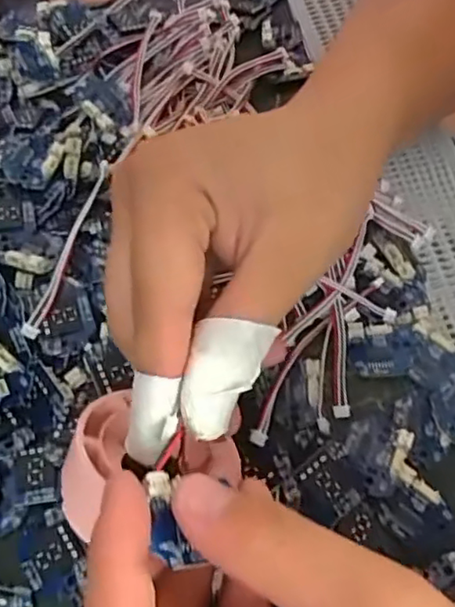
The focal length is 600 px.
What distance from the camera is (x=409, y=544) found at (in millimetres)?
213

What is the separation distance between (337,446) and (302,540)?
0.295ft

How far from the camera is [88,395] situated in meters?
0.237

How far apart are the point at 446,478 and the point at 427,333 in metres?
0.057

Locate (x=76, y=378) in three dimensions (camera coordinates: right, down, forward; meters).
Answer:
(-0.058, 0.029, 0.234)

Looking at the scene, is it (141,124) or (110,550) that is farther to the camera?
(141,124)

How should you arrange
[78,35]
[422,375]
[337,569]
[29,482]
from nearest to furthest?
[337,569], [29,482], [422,375], [78,35]

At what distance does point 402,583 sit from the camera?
0.128 meters

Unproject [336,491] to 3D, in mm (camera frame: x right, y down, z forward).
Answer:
(38, 66, 212)

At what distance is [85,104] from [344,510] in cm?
21.3

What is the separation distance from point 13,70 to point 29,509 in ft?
0.702

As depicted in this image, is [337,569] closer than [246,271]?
Yes

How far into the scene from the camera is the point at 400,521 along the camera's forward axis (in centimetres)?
21.7

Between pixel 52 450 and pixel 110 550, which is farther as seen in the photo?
pixel 52 450

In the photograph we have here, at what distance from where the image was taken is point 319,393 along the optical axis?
23.6 cm

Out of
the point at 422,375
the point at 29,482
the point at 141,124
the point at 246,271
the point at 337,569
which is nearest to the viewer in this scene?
the point at 337,569

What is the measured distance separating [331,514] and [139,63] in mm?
233

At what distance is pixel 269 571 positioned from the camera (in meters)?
0.130

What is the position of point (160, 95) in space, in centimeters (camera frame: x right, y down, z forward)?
(-3.3, -10.3, 29.8)

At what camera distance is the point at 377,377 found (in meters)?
0.245

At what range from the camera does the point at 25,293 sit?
0.244 m

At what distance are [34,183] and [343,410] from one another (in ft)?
0.519

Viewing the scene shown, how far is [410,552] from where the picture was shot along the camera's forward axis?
0.212 meters
